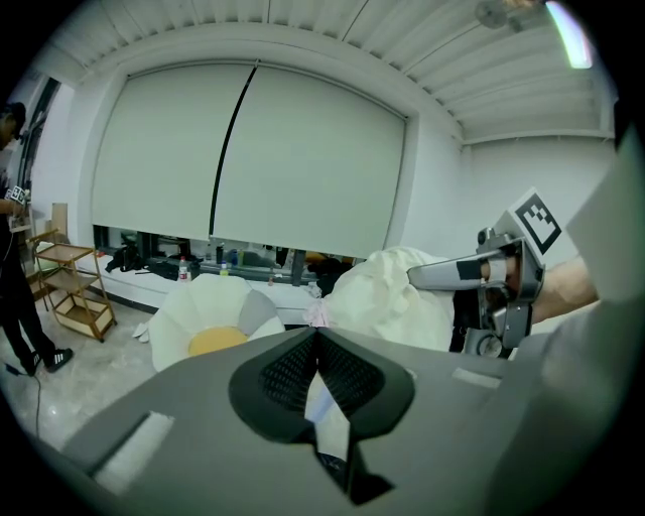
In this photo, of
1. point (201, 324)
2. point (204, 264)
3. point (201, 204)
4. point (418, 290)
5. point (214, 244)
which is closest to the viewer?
point (418, 290)

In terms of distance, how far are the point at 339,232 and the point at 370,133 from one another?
1.141 meters

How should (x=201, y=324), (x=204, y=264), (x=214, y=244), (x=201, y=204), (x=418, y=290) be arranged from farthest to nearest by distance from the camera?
(x=214, y=244), (x=204, y=264), (x=201, y=204), (x=201, y=324), (x=418, y=290)

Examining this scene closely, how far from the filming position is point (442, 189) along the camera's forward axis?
1.491 meters

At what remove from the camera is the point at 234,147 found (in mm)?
1021

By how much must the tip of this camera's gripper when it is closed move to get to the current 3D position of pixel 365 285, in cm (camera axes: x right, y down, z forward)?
(4.1, -2.2, 5.6)

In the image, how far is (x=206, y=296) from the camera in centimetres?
91.3

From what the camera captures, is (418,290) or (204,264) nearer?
(418,290)

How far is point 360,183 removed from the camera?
1.433 m

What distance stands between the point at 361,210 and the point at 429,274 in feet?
4.918

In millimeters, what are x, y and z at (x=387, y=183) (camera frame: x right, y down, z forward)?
(730, -823, 1521)

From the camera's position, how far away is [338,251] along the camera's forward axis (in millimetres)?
1556

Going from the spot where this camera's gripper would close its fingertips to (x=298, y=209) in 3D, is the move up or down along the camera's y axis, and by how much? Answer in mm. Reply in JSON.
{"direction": "up", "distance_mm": 493}

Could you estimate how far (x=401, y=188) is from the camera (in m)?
1.518

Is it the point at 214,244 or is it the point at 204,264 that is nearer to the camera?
the point at 204,264

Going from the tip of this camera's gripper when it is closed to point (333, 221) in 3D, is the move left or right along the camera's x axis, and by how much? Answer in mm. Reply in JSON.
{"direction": "right", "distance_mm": 101}

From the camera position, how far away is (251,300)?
1.032 metres

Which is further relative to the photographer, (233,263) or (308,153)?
(233,263)

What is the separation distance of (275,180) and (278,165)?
0.455 ft

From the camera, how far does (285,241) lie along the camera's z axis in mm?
1369

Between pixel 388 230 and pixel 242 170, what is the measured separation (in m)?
1.615

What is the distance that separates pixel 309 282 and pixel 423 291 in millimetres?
1525

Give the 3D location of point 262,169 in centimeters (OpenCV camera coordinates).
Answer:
(-50.8, -75.3, 114.7)

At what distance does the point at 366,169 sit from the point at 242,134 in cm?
122.2

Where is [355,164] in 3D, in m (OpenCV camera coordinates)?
(0.333, -0.932, 1.366)

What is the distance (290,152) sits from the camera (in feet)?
3.849

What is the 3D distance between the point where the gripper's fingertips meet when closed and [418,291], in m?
0.103
